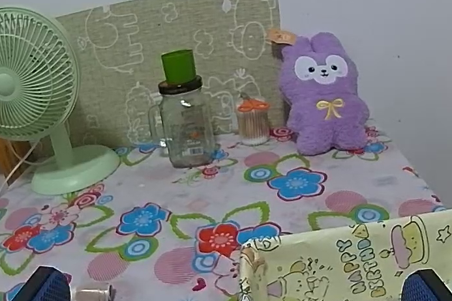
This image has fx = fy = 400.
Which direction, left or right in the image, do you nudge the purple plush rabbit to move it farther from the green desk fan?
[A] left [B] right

B

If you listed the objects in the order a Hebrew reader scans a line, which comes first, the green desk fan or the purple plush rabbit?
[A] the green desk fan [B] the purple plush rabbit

B

